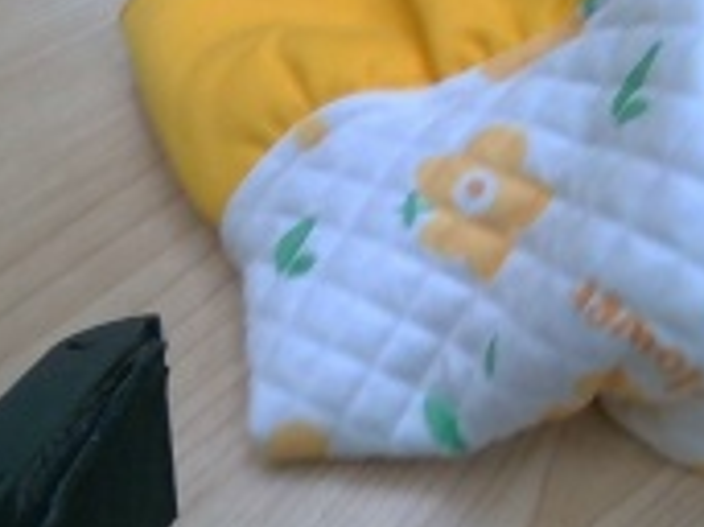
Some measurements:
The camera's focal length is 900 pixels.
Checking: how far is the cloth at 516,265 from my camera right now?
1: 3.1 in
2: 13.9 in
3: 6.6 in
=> 3
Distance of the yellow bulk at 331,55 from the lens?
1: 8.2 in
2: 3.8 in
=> 1
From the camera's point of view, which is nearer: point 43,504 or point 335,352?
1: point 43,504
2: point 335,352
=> 1
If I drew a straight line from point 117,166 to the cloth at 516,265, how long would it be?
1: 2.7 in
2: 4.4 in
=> 2
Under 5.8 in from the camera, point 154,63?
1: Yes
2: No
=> 2
